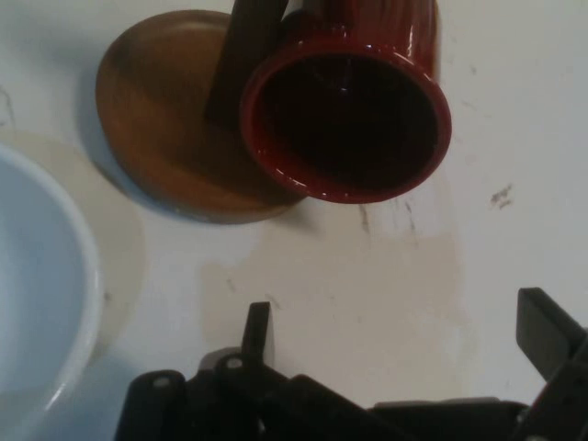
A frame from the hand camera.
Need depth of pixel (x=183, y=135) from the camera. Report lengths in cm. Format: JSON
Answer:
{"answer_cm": 32.2}
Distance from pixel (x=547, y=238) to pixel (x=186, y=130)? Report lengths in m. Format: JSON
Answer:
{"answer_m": 0.256}
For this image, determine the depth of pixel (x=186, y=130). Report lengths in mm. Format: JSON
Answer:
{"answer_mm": 325}
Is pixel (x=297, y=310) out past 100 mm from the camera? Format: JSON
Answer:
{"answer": true}
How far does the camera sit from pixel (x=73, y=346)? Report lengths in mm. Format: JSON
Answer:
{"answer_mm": 209}
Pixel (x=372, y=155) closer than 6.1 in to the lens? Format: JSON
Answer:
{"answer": false}
